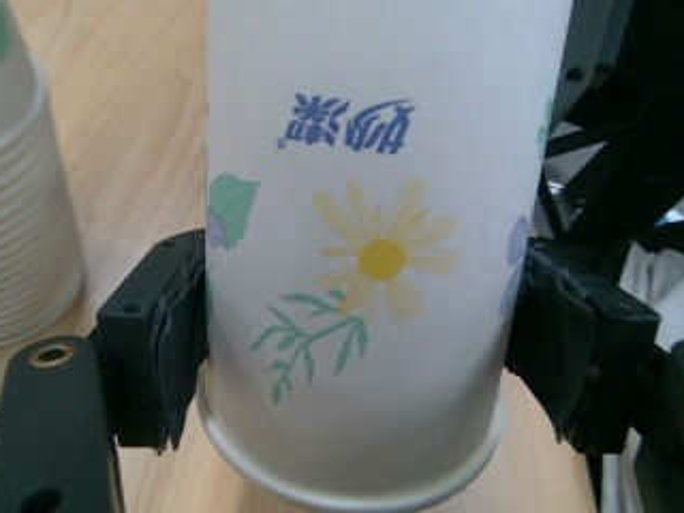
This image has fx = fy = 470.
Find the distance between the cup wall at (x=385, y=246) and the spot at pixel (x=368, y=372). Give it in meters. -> around 0.020 m
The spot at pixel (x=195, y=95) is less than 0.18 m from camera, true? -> no
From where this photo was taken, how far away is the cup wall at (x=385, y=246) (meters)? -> around 0.066 m
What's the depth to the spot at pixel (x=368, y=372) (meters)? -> around 0.071 m
